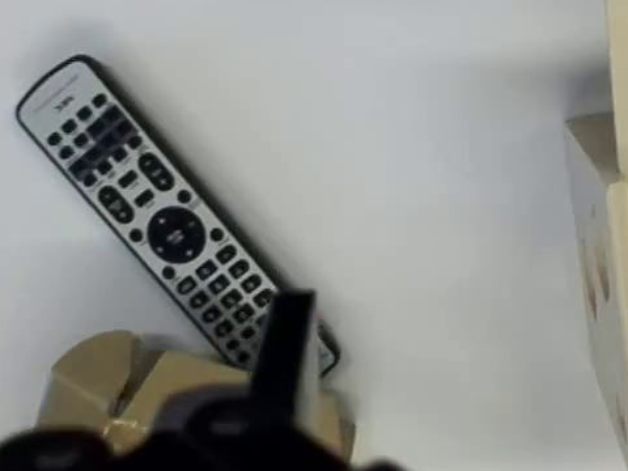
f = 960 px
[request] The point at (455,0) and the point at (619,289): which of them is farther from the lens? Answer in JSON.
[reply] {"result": "point at (455,0)"}
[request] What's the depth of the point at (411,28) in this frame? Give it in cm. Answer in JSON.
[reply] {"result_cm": 46.7}
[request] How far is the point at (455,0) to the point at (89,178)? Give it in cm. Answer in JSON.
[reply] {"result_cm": 19.9}
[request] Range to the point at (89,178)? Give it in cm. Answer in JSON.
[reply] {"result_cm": 48.0}
